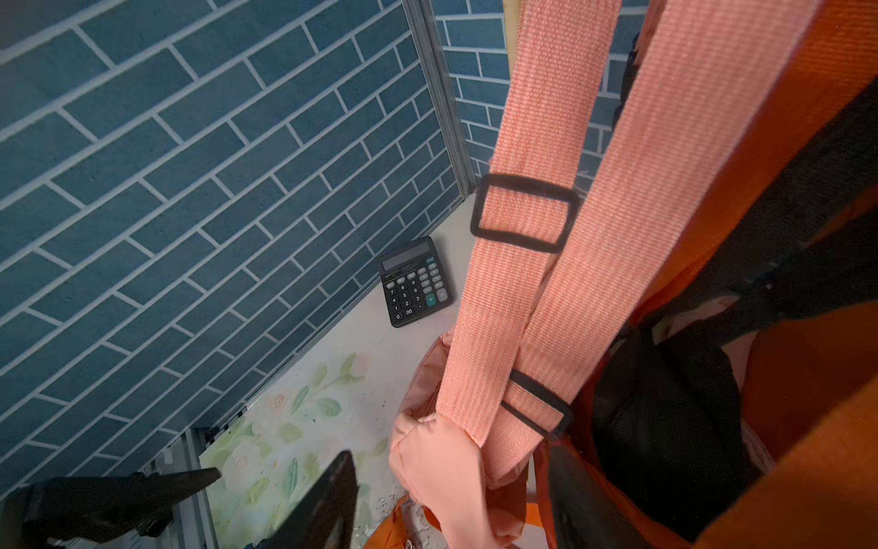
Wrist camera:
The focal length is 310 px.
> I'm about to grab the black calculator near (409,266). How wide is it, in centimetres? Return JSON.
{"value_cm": 11.8}
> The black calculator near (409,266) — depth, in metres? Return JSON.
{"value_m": 0.582}
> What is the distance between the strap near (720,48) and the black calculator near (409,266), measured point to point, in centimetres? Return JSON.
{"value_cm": 51.1}
